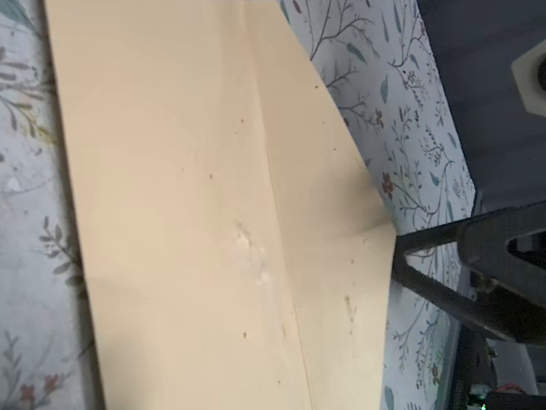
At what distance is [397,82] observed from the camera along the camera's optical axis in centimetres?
39.6

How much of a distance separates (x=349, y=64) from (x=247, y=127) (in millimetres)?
148

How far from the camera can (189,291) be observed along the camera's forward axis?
0.451 ft

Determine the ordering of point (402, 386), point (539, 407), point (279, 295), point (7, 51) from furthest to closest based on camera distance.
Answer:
1. point (539, 407)
2. point (402, 386)
3. point (279, 295)
4. point (7, 51)

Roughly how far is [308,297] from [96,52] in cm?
13.5

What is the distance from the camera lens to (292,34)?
0.238 m

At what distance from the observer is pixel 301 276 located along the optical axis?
0.664 ft

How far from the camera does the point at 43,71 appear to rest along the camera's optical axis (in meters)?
0.106

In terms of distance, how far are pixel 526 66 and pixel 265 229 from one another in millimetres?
161

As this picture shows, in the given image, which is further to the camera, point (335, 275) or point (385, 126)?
point (385, 126)

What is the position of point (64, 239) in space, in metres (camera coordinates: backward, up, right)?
(-0.102, -0.008, -0.054)

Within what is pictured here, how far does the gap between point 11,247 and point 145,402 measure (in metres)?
0.056

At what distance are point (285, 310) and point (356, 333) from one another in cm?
6.9

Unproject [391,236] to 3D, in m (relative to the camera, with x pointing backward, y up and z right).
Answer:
(-0.296, -0.019, 0.067)

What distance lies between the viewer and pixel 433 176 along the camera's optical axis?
442 millimetres

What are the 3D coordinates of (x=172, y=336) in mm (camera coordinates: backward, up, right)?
(-127, -38, -31)

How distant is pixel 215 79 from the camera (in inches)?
6.78

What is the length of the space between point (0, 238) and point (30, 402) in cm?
3.7

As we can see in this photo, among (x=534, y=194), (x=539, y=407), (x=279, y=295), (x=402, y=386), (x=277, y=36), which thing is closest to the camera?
(x=279, y=295)

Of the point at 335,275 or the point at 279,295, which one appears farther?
the point at 335,275

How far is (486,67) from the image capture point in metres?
0.560

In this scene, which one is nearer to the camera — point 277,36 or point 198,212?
point 198,212

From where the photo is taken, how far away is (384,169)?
0.330 m
